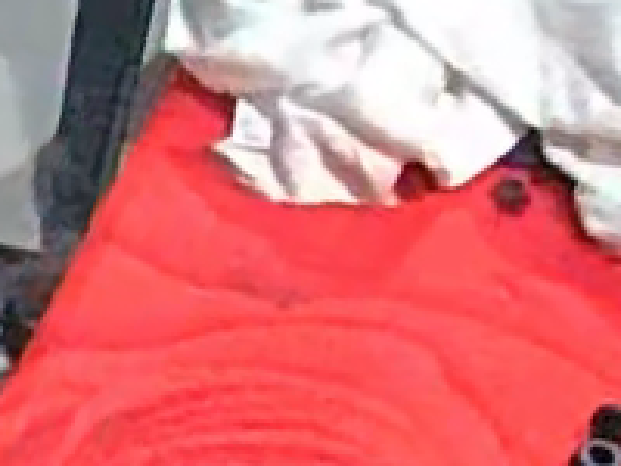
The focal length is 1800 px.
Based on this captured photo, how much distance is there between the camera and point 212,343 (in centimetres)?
49.4

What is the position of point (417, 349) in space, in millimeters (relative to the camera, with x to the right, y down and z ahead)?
(30, 33, 501)

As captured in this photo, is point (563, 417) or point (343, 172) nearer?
point (563, 417)

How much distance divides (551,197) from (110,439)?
0.546 feet

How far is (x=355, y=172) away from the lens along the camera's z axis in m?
0.54

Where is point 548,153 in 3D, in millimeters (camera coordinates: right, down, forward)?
(72, -24, 544)

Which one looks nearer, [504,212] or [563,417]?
[563,417]

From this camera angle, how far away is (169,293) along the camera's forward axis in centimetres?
50.7

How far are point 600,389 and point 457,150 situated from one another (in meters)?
0.10

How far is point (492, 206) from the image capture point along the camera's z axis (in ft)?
1.79

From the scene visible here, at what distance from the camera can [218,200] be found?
55.0 cm

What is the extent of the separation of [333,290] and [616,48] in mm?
111

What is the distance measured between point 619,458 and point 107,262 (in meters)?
0.16

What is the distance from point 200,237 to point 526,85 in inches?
4.29

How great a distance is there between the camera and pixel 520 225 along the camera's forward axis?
542mm

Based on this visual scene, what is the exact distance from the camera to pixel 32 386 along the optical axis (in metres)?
0.46

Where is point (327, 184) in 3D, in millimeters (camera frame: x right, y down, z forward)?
(5, -15, 546)

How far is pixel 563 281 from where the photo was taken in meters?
0.52

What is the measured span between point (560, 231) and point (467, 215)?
0.03 metres

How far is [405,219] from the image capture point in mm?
540
